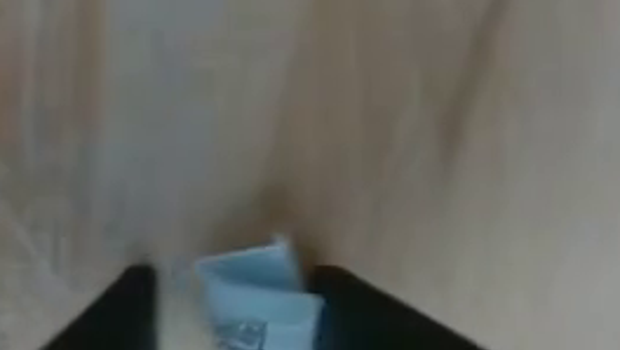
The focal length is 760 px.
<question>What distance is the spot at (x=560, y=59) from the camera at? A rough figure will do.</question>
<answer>Roughly 0.10 metres from the viewpoint.</answer>
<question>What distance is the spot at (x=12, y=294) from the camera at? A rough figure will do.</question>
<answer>Roughly 0.10 metres from the viewpoint.</answer>
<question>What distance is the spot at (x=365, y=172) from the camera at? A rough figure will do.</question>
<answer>Roughly 0.10 metres from the viewpoint.</answer>
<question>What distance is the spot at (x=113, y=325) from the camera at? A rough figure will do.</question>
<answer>Roughly 0.08 metres from the viewpoint.</answer>
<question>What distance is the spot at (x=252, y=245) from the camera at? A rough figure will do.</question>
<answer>Roughly 0.10 metres from the viewpoint.</answer>
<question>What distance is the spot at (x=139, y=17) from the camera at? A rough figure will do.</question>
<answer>Roughly 0.08 metres from the viewpoint.</answer>
